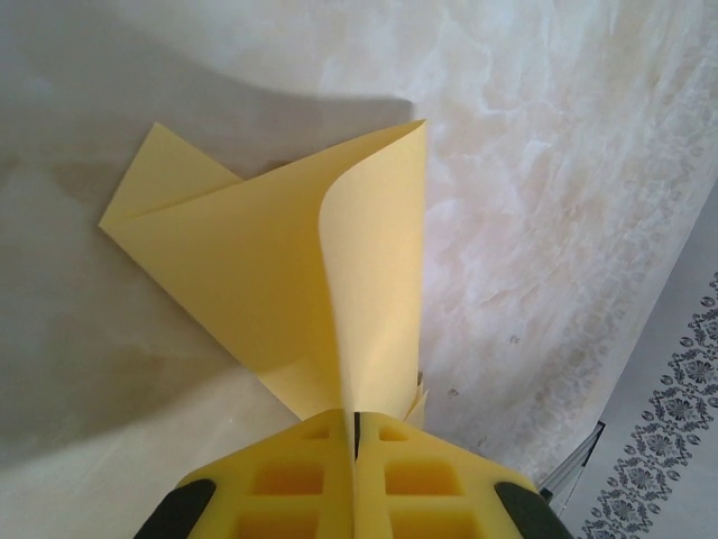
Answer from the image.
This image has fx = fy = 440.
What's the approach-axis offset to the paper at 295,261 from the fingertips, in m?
0.011

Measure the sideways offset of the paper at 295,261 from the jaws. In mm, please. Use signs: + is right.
-12

